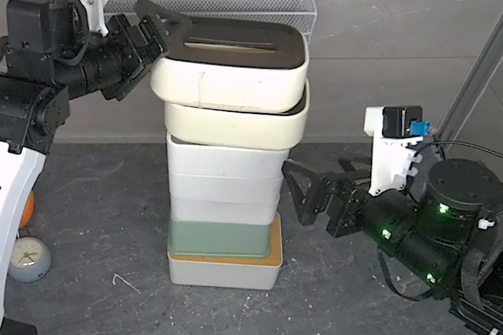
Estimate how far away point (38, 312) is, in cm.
95.0
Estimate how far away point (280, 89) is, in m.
0.616
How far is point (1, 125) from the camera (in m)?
0.460
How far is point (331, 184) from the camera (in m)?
0.506
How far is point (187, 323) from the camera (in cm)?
93.2
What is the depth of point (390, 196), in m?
0.510
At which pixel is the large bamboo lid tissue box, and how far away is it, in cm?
(233, 272), 96.2 cm
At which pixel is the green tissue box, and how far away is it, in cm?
(186, 237), 90.2 cm
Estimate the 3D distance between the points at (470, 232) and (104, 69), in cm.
39.8
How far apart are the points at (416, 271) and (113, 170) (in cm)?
81.2
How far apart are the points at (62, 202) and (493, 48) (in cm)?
98.4
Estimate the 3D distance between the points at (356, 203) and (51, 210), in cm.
75.5
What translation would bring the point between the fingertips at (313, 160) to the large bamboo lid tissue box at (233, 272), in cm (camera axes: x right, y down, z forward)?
-6.4, 20.2, 35.7
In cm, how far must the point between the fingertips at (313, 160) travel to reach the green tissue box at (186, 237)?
35.9
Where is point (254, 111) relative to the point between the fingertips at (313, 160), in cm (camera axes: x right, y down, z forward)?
-6.8, -6.5, 3.5
